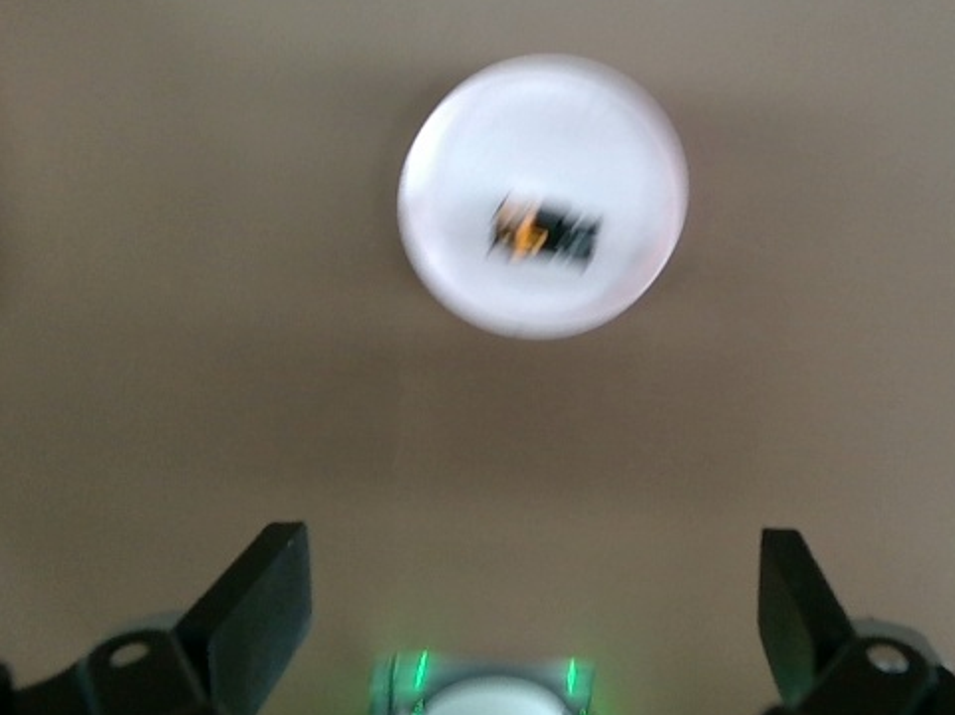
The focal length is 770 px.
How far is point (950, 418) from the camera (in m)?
0.61
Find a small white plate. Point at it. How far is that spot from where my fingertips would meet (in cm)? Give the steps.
Where the fingertips would meet: at (541, 547), depth ≈ 16.4 cm
Small white plate: at (554, 136), depth ≈ 50.9 cm
Forward = object depth − fingertip depth = 50.9 − 16.4 = 34.5 cm
Right of the fingertips ≈ -1.4 cm
Down from the fingertips ≈ -14.7 cm
Distance = √(forward² + right² + down²) = √(34.5² + (-1.4)² + (-14.7)²) = 37.5 cm
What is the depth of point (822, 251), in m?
0.55
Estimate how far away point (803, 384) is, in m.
0.59
